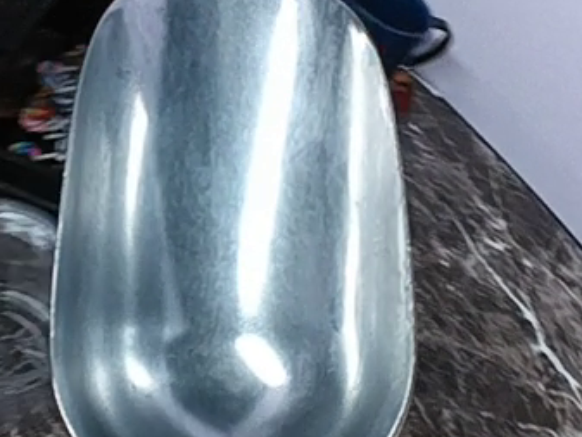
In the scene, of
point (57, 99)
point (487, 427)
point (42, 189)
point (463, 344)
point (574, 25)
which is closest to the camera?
point (42, 189)

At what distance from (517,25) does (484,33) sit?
36 mm

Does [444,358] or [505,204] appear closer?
[444,358]

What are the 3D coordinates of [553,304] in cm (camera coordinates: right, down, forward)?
(23.7, 7.5, 49.4)

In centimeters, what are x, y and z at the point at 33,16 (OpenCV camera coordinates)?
(-15.4, -12.5, 32.2)

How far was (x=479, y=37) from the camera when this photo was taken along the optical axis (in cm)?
54.9

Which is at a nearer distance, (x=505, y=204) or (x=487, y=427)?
(x=487, y=427)

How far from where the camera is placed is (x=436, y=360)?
0.408 m

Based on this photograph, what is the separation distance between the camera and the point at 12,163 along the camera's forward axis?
30.6 cm

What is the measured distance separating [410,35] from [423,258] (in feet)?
0.573

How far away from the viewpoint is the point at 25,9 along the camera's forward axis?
0.323 metres

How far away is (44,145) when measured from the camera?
360 millimetres

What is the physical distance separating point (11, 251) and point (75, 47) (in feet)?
0.559

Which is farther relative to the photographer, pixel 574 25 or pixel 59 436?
pixel 574 25

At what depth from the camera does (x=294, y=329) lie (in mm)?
119

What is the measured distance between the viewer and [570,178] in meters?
0.559

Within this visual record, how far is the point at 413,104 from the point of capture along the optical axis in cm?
55.5

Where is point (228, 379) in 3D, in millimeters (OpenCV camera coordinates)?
(-12, 32, 114)

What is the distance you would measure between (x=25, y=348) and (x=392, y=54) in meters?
0.348

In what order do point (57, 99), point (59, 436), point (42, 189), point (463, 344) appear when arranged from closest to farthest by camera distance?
point (59, 436) < point (42, 189) < point (57, 99) < point (463, 344)

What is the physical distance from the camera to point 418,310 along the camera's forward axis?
0.425m

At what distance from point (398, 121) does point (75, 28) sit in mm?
290

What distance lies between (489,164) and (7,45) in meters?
0.438
